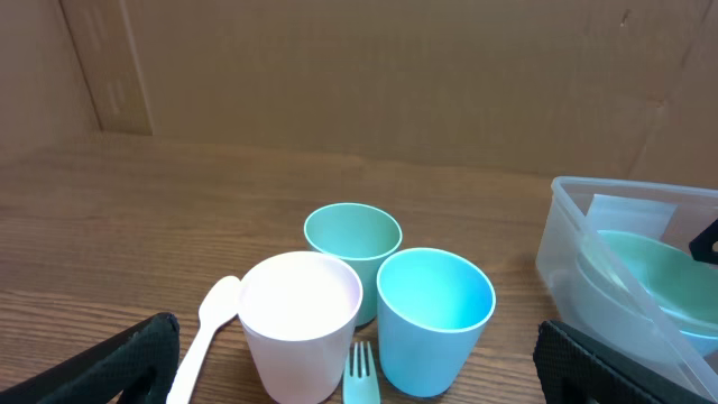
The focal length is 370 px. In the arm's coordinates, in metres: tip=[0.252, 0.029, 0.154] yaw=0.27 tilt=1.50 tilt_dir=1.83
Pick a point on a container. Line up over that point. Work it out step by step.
Container: at (662, 212)
Where the gripper would land: below the image
Error right in the image: about 0.307 m
Error up in the image: about 0.240 m
Image right, in the arm's axes = (cos(yaw), sin(yaw)) = (cos(0.27), sin(0.27)) = (0.964, 0.267)
Image up, in the arm's axes = (-sin(yaw), cos(yaw)) = (-0.267, 0.964)
Move = error right * image right + error up * image up = 0.307 * (0.964, 0.267) + 0.240 * (-0.267, 0.964) = (0.232, 0.313) m
Goal = tip + move = (0.252, 0.029) + (0.232, 0.313) = (0.484, 0.342) m
Distance to move = sqrt(0.232^2 + 0.313^2) = 0.390 m
Lined up already (within 0.02 m)? 0.390 >= 0.02, so no
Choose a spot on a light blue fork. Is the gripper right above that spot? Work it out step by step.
Light blue fork: at (360, 387)
Where the gripper would land: below the image
Error right in the image: about 0.013 m
Error up in the image: about 0.090 m
Image right, in the arm's axes = (cos(yaw), sin(yaw)) = (cos(0.27), sin(0.27)) = (0.964, 0.267)
Image up, in the arm's axes = (-sin(yaw), cos(yaw)) = (-0.267, 0.964)
Move = error right * image right + error up * image up = 0.013 * (0.964, 0.267) + 0.090 * (-0.267, 0.964) = (-0.011, 0.090) m
Goal = tip + move = (0.252, 0.029) + (-0.011, 0.090) = (0.241, 0.119) m
Distance to move = sqrt((-0.011)^2 + 0.090^2) = 0.091 m
Lined up (within 0.02 m)? 0.091 >= 0.02, so no
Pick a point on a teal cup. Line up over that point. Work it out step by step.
Teal cup: at (352, 231)
Where the gripper would land: below the image
Error right in the image: about 0.002 m
Error up in the image: about 0.201 m
Image right, in the arm's axes = (cos(yaw), sin(yaw)) = (cos(0.27), sin(0.27)) = (0.964, 0.267)
Image up, in the arm's axes = (-sin(yaw), cos(yaw)) = (-0.267, 0.964)
Move = error right * image right + error up * image up = 0.002 * (0.964, 0.267) + 0.201 * (-0.267, 0.964) = (-0.052, 0.194) m
Goal = tip + move = (0.252, 0.029) + (-0.052, 0.194) = (0.200, 0.223) m
Distance to move = sqrt((-0.052)^2 + 0.194^2) = 0.201 m
Lined up already (within 0.02 m)? 0.201 >= 0.02, so no
